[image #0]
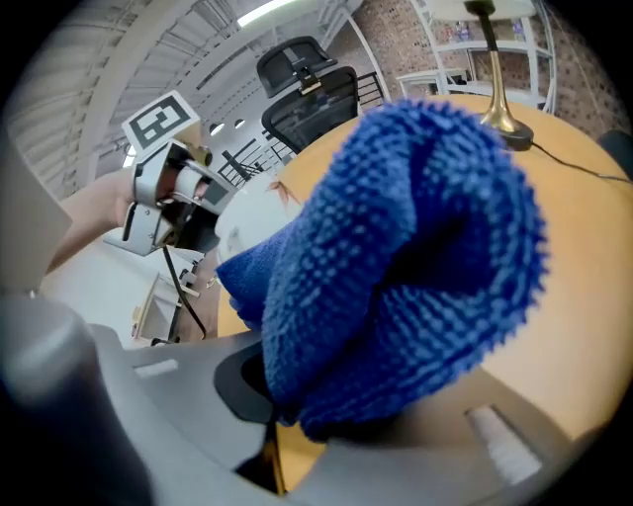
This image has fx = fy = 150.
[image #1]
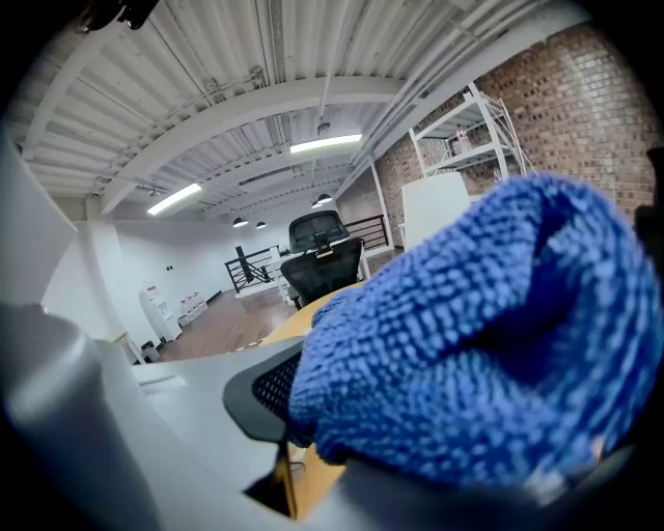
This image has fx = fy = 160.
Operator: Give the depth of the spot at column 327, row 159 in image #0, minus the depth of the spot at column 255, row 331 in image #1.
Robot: -1543 mm
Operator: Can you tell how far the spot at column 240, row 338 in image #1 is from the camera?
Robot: 1795 mm
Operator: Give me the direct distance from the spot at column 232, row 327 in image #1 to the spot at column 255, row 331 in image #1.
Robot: 614 mm
